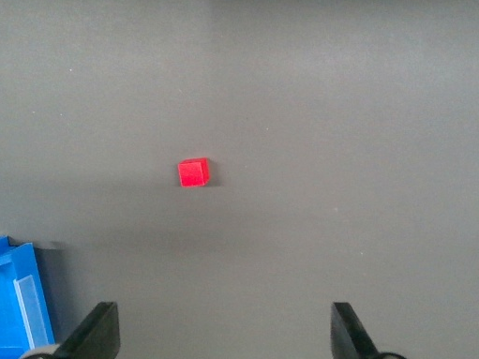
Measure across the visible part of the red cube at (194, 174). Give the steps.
True size ≈ 4.1 cm
Edge pixels: (192, 158), (196, 186)
Size in pixels = √((196 - 192)² + (186 - 158)²) = 28 px
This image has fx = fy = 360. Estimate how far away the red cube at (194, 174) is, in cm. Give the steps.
Distance = focal length × true size / size in pixels = 360 × 4.1 / 28 = 52.7 cm
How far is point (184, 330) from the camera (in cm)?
64.7
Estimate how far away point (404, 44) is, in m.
0.50
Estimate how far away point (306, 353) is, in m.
0.64
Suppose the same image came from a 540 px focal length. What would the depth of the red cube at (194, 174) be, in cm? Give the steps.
Distance = focal length × true size / size in pixels = 540 × 4.1 / 28 = 79.1 cm
